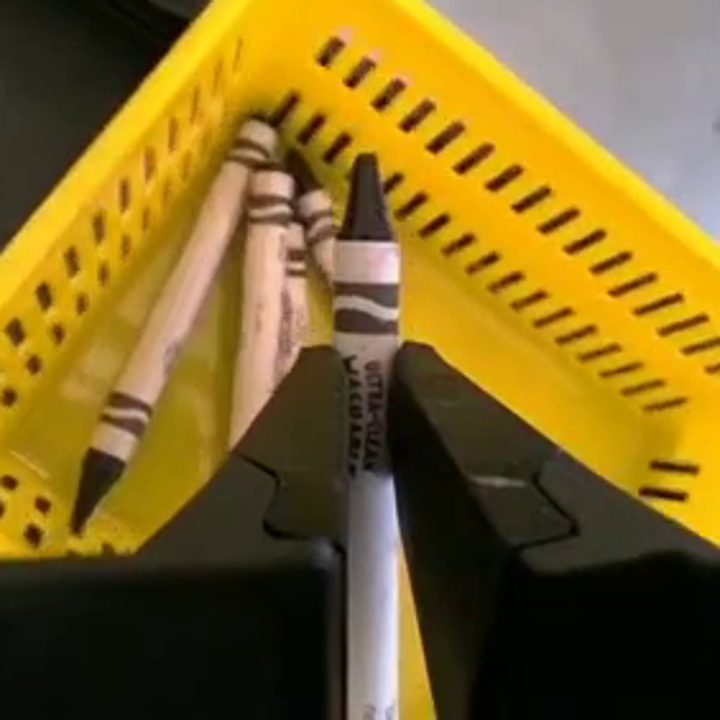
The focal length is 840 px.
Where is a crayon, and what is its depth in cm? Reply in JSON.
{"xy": [123, 422], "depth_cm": 15.8}
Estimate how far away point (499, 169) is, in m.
0.162
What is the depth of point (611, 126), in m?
1.388
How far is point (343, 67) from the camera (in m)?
0.162
